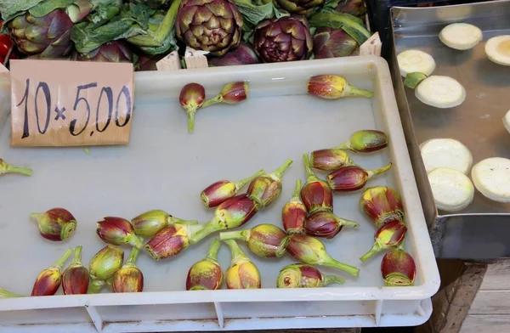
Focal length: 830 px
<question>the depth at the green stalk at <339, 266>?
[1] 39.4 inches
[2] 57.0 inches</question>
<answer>1</answer>
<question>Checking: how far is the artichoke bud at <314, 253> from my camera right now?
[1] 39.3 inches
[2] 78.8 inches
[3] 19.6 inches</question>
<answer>1</answer>
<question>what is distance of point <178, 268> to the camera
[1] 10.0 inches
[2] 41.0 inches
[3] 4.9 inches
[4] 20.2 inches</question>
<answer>2</answer>
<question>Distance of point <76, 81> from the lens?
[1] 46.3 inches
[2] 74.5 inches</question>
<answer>1</answer>
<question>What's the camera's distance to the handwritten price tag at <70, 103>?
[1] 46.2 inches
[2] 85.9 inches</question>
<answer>1</answer>
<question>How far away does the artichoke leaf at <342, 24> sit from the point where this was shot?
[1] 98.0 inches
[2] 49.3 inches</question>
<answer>2</answer>
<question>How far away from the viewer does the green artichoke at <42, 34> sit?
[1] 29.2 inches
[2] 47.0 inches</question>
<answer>2</answer>
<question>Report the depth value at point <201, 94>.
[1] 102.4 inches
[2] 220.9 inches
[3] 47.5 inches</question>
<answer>3</answer>
